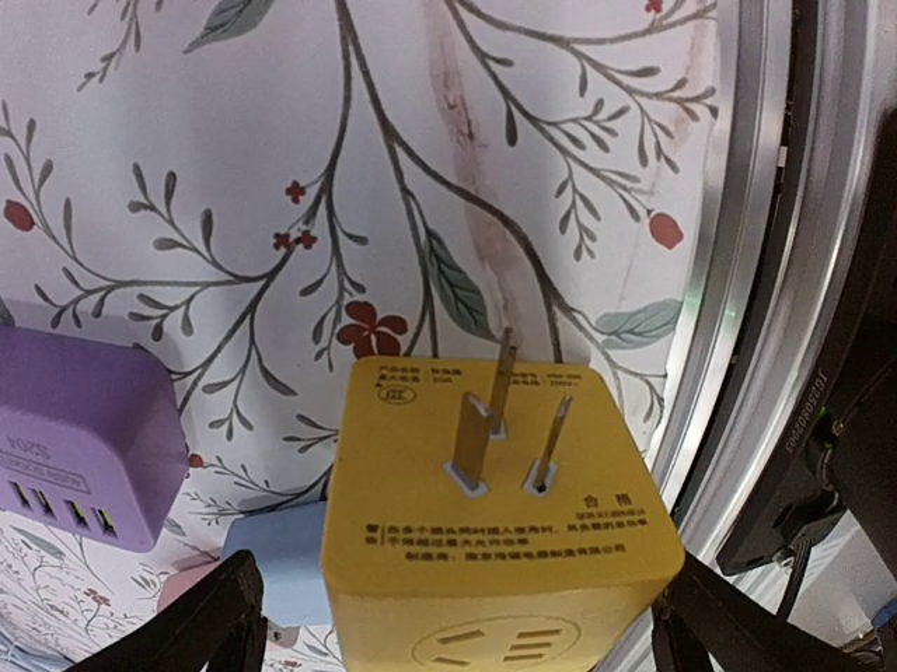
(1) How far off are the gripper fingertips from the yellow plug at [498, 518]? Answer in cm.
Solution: 3.0cm
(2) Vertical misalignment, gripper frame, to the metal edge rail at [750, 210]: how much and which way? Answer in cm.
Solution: 7.1cm up
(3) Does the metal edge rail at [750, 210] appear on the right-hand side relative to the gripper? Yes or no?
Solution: yes
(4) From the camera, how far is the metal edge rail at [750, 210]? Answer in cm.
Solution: 11.1cm
